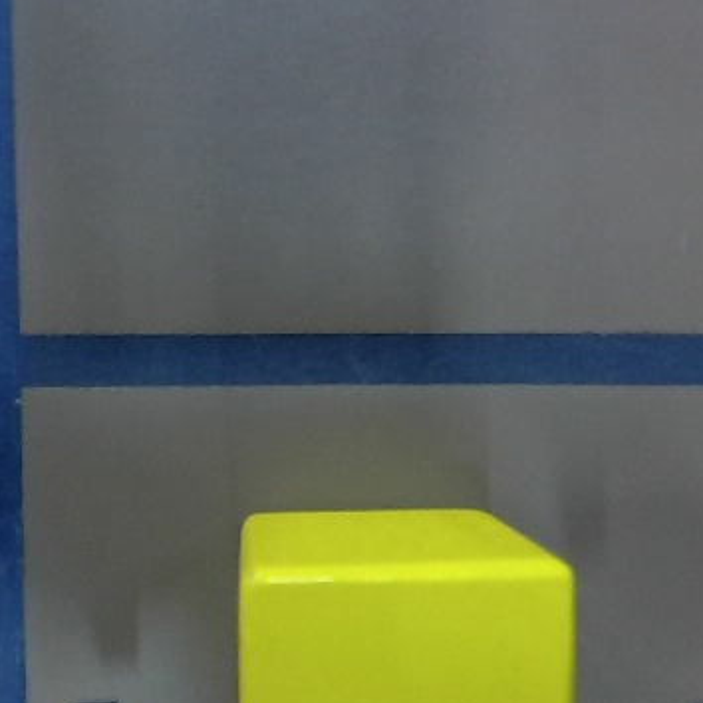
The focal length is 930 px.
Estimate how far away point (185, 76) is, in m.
0.175
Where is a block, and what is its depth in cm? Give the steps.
Pixel: (410, 636)
Edge pixels: (241, 702), (570, 702)
Size in the image = 570 - 241 = 329 px
True size ~ 4.9 cm
Distance = focal length * true size / size in the image = 930 * 4.9 / 329 = 13.9 cm
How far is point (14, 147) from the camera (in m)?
0.174
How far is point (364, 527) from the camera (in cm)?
16.8
